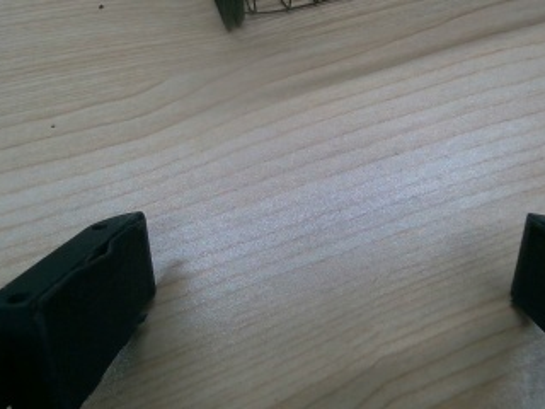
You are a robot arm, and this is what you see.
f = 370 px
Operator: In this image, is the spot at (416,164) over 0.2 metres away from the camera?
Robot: No.
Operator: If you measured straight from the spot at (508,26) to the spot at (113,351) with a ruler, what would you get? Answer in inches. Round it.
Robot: 7 inches.
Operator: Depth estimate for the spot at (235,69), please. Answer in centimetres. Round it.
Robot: 13 centimetres.
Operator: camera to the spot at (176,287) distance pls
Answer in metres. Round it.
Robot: 0.10 metres.
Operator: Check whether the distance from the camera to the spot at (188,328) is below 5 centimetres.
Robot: No.
